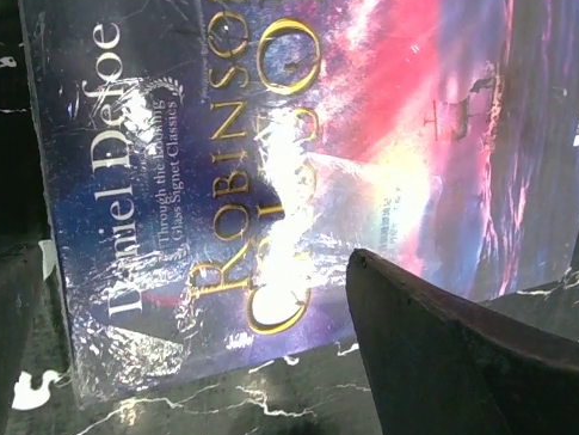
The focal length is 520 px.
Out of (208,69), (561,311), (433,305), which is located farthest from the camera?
(561,311)

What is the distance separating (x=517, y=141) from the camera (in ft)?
0.674

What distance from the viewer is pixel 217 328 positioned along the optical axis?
17.1 centimetres

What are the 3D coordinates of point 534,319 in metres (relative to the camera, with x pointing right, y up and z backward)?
(0.124, -0.052, -0.292)

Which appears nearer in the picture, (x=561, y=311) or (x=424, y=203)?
(x=424, y=203)

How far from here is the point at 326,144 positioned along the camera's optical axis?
16.4 cm

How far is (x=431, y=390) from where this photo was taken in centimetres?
10.4

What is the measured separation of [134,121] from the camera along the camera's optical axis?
13.2 cm

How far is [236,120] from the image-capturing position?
0.146 m

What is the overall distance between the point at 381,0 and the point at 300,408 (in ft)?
0.551

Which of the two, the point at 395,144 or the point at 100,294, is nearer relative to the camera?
the point at 100,294

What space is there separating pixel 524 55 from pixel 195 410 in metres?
0.178

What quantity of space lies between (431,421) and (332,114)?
9.1 centimetres

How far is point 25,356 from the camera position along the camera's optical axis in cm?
16.2

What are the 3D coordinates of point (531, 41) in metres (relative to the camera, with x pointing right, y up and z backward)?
(0.082, 0.061, -0.191)

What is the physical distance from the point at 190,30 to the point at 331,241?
0.276 feet

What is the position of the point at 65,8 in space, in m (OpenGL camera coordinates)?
(-0.054, 0.050, -0.115)

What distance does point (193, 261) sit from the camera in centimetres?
15.6

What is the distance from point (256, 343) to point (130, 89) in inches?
3.85

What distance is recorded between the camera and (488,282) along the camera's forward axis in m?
0.230

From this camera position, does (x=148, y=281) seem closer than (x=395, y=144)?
Yes

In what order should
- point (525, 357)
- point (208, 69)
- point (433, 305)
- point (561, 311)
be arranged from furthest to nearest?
1. point (561, 311)
2. point (208, 69)
3. point (433, 305)
4. point (525, 357)

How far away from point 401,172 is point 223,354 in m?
0.086
